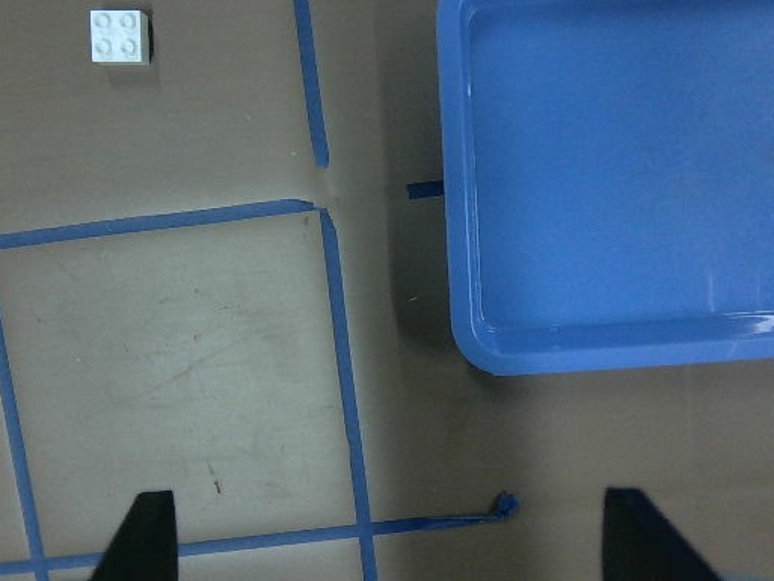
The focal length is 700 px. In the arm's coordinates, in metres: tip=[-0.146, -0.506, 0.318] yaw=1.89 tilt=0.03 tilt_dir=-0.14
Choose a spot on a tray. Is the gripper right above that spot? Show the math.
Tray: pixel (628, 85)
Where the gripper would land: (362, 267)
Gap right in the image ≈ 0.176 m
Gap up in the image ≈ 0.123 m
Image right, in the arm's axes = (cos(yaw), sin(yaw)) = (cos(1.89), sin(1.89)) = (-0.314, 0.949)
Image up, in the arm's axes = (-sin(yaw), cos(yaw)) = (-0.949, -0.314)
Move = gap right × image right + gap up × image up = 0.176 × (-0.314, 0.949) + 0.123 × (-0.949, -0.314) = (-0.172, 0.128) m
Target = tip + move = (-0.146, -0.506) + (-0.172, 0.128) = (-0.318, -0.378) m
Distance to move = √((-0.172)² + 0.128²) = 0.214 m
Lined up (within 0.02 m)? 0.214 ≥ 0.02, so no
